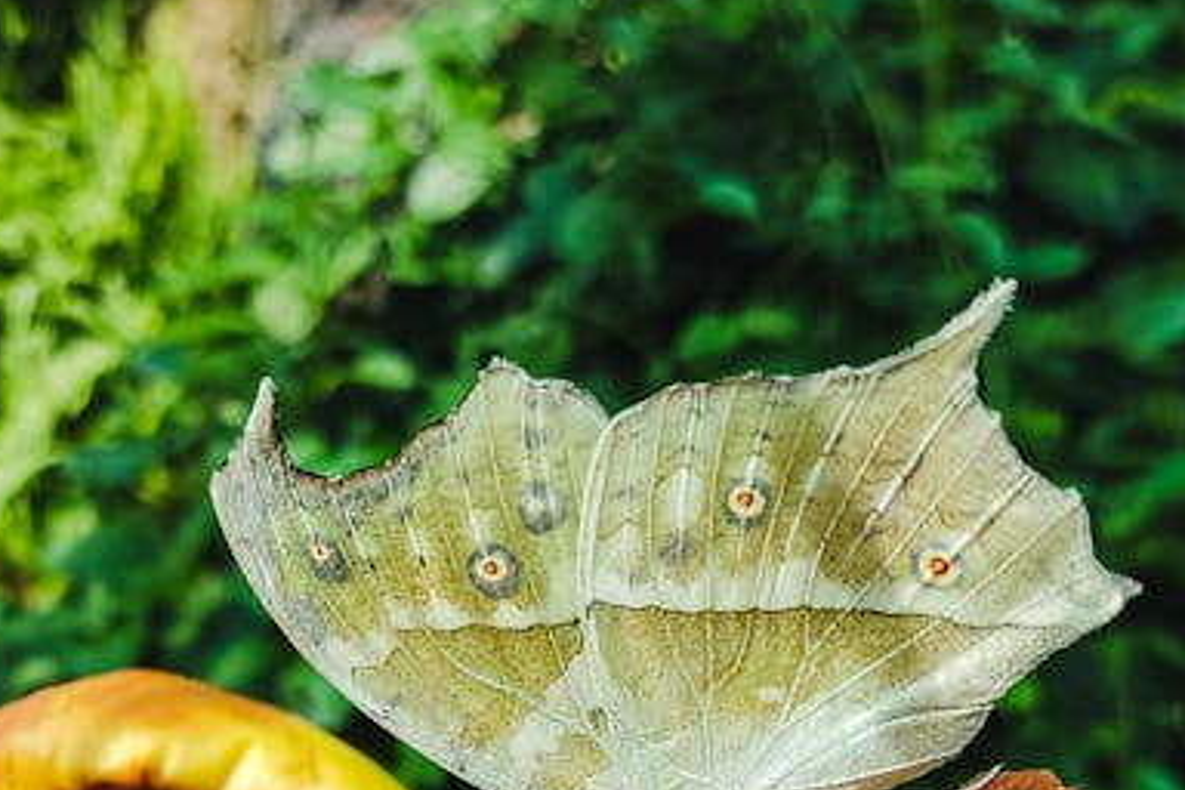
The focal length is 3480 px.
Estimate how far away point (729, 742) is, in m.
0.32
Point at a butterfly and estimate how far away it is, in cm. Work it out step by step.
Position in the image: (683, 587)
Edge pixels: (266, 597), (1127, 587)
Size in the image = √((1127 - 266)² + (597 - 587)²) = 861 px
Real size ≈ 7.7 cm
Distance from the camera = focal length · real size / size in the image = 3480 · 7.7 / 861 = 31.1 cm
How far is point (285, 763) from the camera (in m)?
0.22
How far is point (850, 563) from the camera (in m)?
0.31
